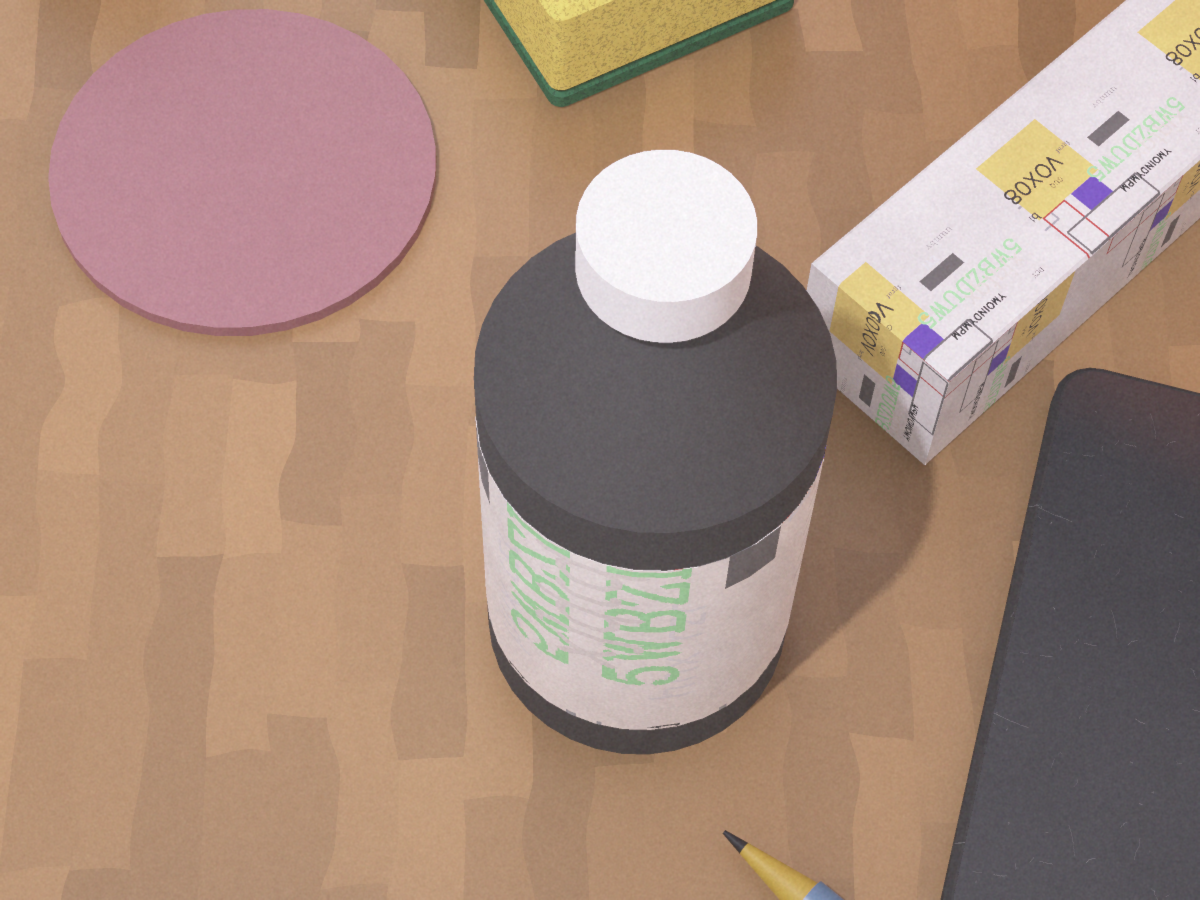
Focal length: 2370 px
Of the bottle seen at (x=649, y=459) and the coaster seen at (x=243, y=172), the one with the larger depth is the coaster.
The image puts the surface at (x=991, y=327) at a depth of 52.1cm.
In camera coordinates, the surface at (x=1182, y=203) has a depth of 56.0cm.
